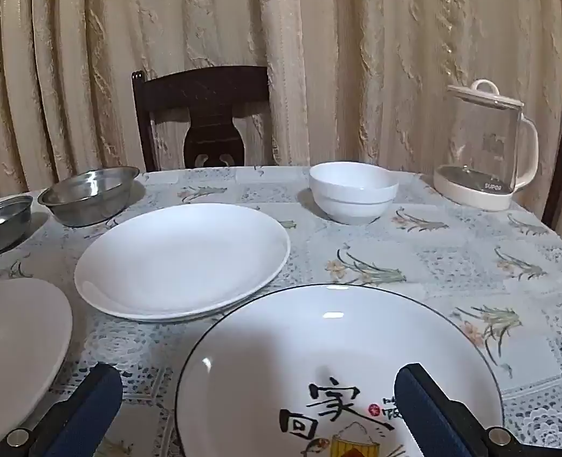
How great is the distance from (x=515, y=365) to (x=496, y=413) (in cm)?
9.2

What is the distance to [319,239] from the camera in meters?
0.363

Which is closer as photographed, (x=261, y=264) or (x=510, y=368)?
(x=510, y=368)

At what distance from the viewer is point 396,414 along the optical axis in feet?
0.529

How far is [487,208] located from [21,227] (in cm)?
69.0

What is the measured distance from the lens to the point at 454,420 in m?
0.067

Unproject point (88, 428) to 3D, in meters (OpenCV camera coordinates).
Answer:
(-0.054, 0.055, 0.069)

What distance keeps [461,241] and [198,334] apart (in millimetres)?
315

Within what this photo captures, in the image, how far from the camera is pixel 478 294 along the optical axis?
270mm

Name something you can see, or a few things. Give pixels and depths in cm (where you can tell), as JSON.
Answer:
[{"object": "black-rimmed plate", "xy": [339, 421], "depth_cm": 15.9}, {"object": "glass kettle", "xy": [485, 143]}]

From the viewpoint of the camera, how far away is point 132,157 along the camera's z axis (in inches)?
33.19

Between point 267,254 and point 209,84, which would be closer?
point 267,254

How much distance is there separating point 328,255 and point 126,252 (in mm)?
213

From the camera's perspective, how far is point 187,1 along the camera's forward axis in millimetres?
659

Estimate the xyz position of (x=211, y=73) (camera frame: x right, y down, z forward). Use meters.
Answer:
(-0.164, -0.386, 0.745)

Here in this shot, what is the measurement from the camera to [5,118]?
700mm

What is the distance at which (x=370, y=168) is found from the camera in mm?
440

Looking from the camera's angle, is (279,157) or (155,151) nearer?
(279,157)
